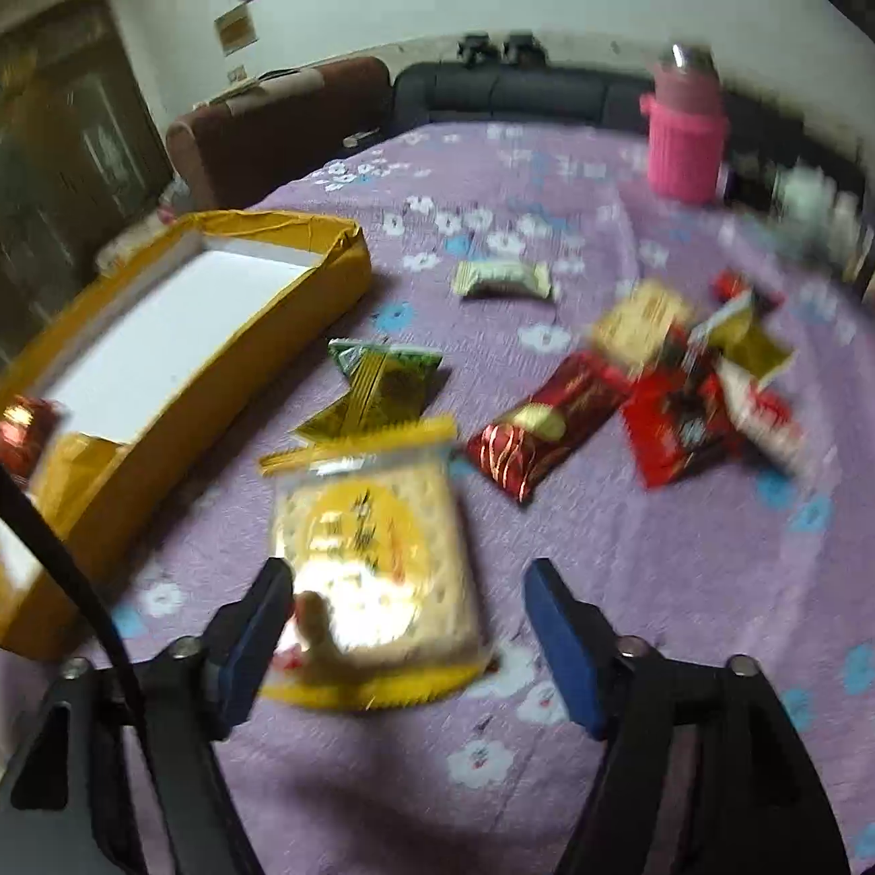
Splitting the picture with one vertical line so the dark red snack packet seen at (534, 435) and the long yellow packet seen at (385, 624) land on different sides, which side gets the dark red snack packet seen at (534, 435): right or left? Right
If you convert top-origin pixel y to y-up coordinates using y' = height - y, which has the smaller y', the long yellow packet seen at (385, 624) or the dark red snack packet seen at (534, 435)? The long yellow packet
